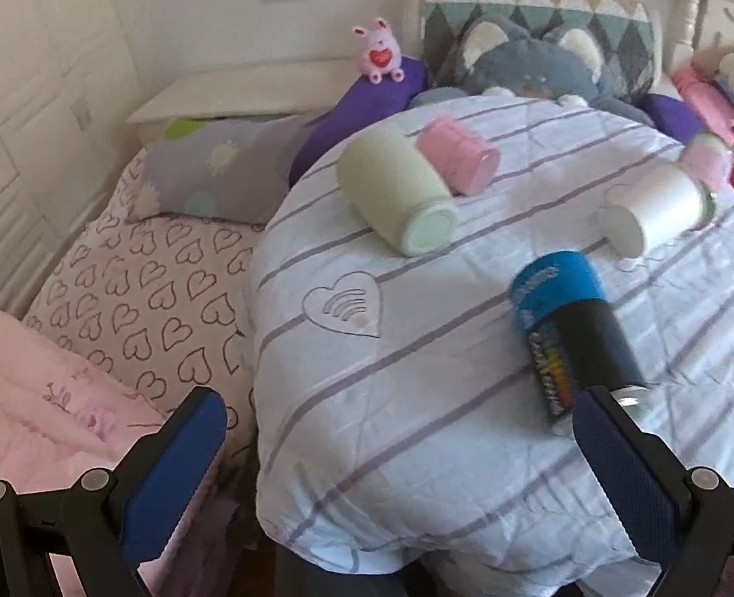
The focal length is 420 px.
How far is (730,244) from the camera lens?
30.7 cm

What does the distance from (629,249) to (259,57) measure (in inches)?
61.91

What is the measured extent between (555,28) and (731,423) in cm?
102.3

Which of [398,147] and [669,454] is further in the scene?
[398,147]

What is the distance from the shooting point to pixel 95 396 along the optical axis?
1.943 ft

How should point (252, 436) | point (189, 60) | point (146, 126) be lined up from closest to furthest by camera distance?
point (252, 436)
point (146, 126)
point (189, 60)

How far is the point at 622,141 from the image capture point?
434mm

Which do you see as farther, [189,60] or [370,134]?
[189,60]

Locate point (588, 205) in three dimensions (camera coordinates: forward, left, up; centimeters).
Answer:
(36.8, -22.0, 9.1)

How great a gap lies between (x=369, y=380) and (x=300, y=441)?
67 mm

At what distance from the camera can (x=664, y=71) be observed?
0.906 metres

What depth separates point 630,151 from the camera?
1.374 ft

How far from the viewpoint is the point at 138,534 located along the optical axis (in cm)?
6.6

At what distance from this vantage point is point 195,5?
127.6 cm

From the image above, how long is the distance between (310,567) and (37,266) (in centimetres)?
170.5

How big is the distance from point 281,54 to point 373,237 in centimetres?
137.6

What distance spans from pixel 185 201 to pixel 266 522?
1.000 metres

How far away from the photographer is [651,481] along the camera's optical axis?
0.212 feet

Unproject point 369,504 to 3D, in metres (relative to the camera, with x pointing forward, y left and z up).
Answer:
(0.257, 0.000, -0.138)

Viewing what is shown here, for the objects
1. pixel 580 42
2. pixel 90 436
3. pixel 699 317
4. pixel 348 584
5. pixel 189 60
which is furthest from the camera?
pixel 189 60

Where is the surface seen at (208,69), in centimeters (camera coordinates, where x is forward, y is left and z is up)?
(151.5, 70.3, 96.3)

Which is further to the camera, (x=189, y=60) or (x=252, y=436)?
(x=189, y=60)

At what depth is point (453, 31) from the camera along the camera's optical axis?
945 mm
